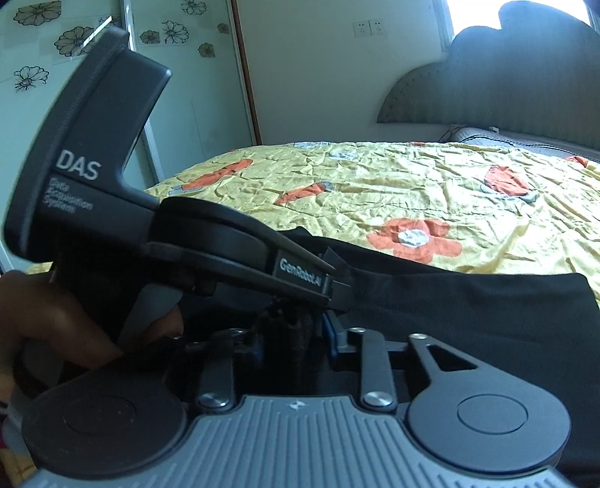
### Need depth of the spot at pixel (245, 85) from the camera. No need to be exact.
58 inches

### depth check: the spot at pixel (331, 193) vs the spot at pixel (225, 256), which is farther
the spot at pixel (331, 193)

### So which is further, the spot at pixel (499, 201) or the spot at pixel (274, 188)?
the spot at pixel (274, 188)

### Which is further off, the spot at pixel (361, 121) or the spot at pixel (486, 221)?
the spot at pixel (361, 121)

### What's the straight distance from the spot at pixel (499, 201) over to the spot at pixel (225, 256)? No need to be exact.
21 inches

